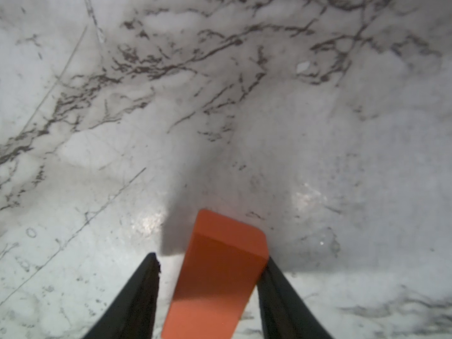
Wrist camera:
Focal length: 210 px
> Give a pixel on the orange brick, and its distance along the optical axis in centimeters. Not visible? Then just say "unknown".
(218,278), 8 cm
